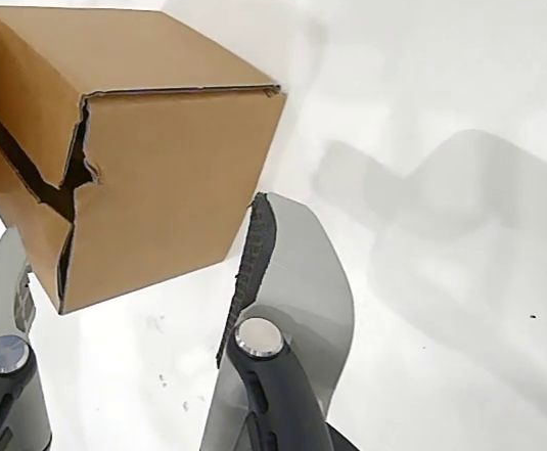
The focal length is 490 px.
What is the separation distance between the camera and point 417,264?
6.37 inches

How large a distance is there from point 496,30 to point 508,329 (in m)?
0.078

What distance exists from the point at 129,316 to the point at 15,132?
0.162 meters

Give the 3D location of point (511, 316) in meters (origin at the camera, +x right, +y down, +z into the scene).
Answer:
(0.062, 0.025, 0.147)

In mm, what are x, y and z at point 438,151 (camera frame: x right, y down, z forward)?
(44, -20, 150)

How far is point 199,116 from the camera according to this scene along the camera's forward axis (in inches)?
5.97

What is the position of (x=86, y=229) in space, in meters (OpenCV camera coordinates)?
(-0.059, 0.002, 0.144)

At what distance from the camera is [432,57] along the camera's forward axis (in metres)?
0.145

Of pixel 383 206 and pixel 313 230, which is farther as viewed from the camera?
pixel 383 206

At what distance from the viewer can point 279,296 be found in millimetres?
92

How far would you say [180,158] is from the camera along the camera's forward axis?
15.6cm

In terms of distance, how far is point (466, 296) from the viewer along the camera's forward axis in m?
0.154

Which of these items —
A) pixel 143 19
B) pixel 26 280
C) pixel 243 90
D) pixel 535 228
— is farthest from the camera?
pixel 143 19

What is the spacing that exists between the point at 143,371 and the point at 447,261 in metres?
0.204

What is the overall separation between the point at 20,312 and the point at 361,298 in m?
0.117

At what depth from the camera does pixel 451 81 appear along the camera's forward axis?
0.469 ft

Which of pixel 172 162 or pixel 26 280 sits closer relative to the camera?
pixel 26 280

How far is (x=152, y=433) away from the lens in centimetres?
30.0

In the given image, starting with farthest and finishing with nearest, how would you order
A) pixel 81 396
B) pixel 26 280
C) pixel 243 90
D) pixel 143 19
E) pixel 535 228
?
pixel 81 396 → pixel 143 19 → pixel 243 90 → pixel 535 228 → pixel 26 280

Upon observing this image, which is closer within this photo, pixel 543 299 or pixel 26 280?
pixel 26 280

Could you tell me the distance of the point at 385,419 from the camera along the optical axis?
0.596 feet

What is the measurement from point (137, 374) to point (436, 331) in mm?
200

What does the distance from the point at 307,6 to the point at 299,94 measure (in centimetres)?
2.8
